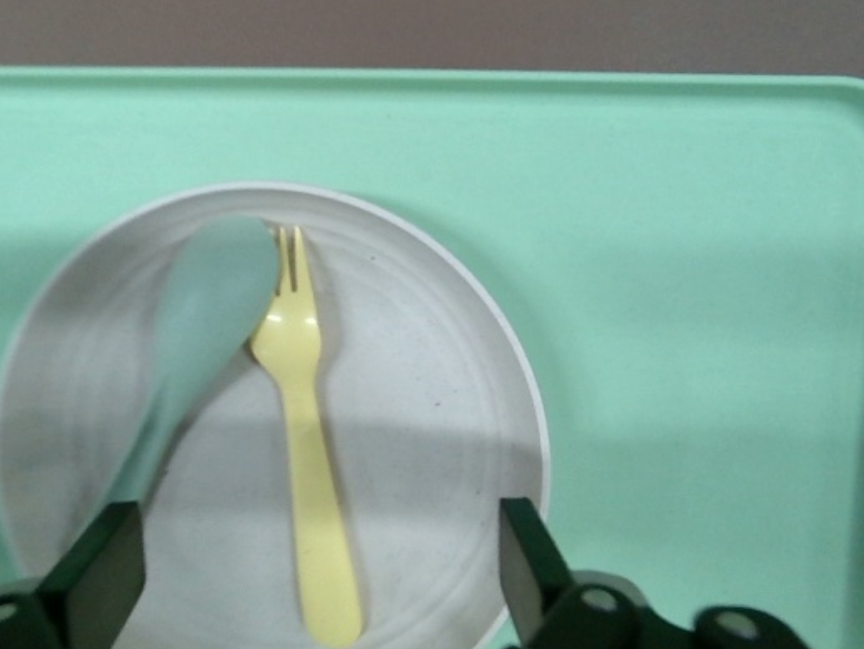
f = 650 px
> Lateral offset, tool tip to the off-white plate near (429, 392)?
The lateral move that lines the hand up with the off-white plate near (429, 392) is 3.6 cm to the right.
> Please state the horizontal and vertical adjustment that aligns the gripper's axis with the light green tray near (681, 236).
Aligning the claw with the light green tray near (681, 236) in gripper coordinates takes 12.5 cm to the right and 6.7 cm up.
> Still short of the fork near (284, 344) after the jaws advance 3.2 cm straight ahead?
yes
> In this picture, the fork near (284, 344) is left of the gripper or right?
With the gripper as reference, the fork near (284, 344) sits to the left.
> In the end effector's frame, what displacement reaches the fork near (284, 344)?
Measured from the fingertips in the tool frame, the fork near (284, 344) lies 1.6 cm to the left, 3.0 cm up and 6.4 cm forward.
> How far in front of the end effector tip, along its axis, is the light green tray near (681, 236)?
Depth-wise, along the approach, the light green tray near (681, 236) lies in front of the fingers by 7.3 cm.
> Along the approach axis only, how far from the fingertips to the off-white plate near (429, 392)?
For the fingertips to be even with the off-white plate near (429, 392), the arm must advance 7.6 cm.
